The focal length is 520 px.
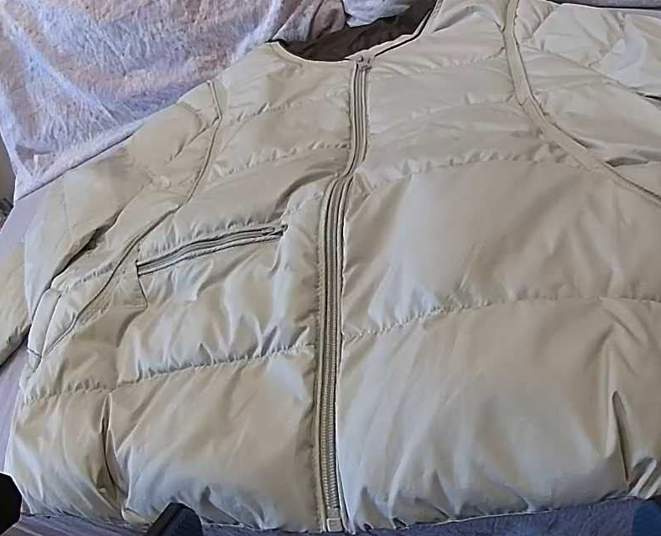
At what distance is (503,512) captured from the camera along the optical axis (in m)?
0.195

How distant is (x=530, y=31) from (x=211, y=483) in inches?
18.33

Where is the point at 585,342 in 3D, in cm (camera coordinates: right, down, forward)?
(11.3, 3.0, 21.0)

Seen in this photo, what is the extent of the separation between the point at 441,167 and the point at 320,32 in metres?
0.353

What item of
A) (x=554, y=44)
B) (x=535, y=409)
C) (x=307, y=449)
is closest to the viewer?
(x=535, y=409)

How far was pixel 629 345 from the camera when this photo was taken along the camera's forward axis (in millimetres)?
203

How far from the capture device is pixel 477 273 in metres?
0.254

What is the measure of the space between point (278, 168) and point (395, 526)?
10.43 inches

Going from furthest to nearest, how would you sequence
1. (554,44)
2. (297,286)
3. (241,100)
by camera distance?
(241,100)
(554,44)
(297,286)

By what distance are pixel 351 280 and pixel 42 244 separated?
0.381 metres

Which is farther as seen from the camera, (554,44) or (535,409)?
(554,44)

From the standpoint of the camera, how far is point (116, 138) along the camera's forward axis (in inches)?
26.11

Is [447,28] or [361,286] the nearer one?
[361,286]

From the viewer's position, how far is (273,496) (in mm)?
238

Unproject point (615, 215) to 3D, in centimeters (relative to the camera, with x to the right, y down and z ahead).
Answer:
(15.2, -3.4, 25.4)

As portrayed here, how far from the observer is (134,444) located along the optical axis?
27.7 cm

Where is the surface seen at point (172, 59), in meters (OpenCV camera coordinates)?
(-0.209, -0.273, 0.615)

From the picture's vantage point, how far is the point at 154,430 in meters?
0.278

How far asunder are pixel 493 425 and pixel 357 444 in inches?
2.55

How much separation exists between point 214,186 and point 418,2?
303mm

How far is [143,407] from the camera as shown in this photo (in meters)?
0.297

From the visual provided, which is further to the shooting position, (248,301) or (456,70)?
(456,70)

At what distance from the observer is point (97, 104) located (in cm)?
65.6
